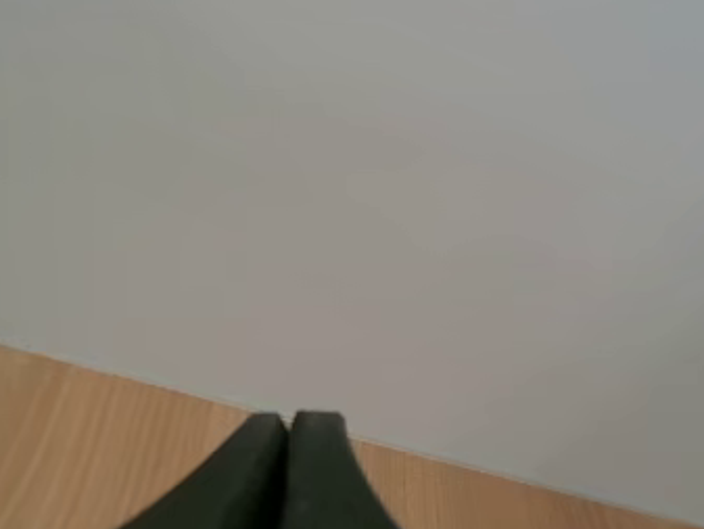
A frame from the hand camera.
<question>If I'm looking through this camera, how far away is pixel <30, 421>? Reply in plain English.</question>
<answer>Pixel <30, 421> sits about 41.2 cm away.</answer>
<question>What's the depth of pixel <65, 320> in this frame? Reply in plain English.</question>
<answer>44.7 cm.</answer>
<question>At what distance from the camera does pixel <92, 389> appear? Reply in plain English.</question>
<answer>44.8 cm from the camera.</answer>
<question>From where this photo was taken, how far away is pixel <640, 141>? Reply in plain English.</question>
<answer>It's roughly 40.2 cm from the lens.</answer>
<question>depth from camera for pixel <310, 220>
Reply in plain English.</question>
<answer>The depth is 41.8 cm.</answer>
